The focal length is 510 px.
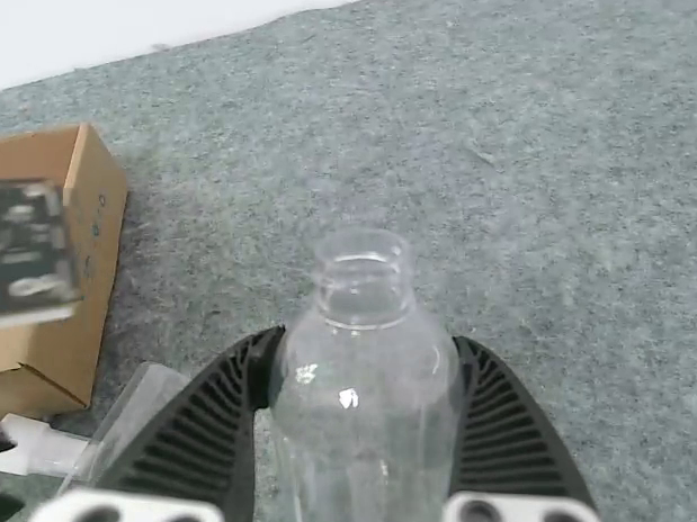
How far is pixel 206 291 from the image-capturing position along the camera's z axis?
0.967ft

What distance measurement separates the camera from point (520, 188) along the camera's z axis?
12.39 inches

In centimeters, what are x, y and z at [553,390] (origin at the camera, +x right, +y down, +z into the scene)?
(9.5, 6.0, 23.3)

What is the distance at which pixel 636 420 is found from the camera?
0.22m

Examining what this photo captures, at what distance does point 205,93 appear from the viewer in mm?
430

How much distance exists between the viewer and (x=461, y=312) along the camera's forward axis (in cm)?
26.4

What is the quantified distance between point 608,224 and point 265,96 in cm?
27.6

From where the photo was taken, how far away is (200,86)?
0.44 meters

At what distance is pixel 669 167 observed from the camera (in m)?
0.31

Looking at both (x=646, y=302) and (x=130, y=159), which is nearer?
(x=646, y=302)

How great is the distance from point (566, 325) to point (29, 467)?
0.25 meters

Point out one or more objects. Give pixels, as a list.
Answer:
- upright bottle (363, 288)

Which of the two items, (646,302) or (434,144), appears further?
(434,144)

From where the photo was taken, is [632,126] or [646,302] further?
[632,126]

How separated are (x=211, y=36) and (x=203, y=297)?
260 millimetres

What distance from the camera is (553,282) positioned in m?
0.27

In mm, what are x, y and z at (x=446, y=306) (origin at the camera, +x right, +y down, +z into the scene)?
(52, 24, 267)

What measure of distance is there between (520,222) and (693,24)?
0.885ft
